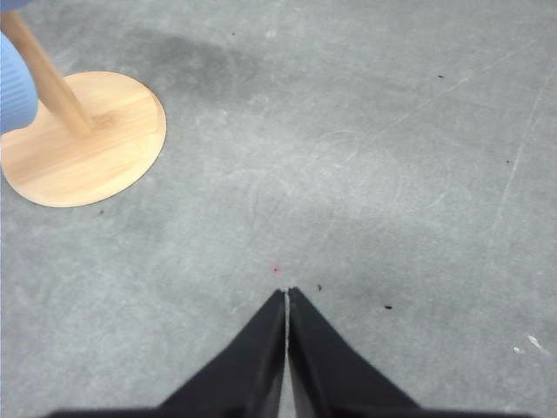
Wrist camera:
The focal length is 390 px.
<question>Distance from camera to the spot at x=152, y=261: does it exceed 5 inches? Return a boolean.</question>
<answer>true</answer>
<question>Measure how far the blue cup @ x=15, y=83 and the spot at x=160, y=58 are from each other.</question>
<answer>It's about 8.5 inches.</answer>
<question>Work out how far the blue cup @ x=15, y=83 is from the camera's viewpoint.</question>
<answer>I'd estimate 9.0 inches.</answer>
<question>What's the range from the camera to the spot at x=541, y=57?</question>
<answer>Roughly 16.2 inches.</answer>
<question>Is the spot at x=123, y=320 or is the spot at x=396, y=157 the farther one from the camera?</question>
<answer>The spot at x=396, y=157 sits farther back.</answer>
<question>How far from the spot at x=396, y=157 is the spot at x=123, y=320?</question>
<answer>Best guess: 10.5 inches.</answer>
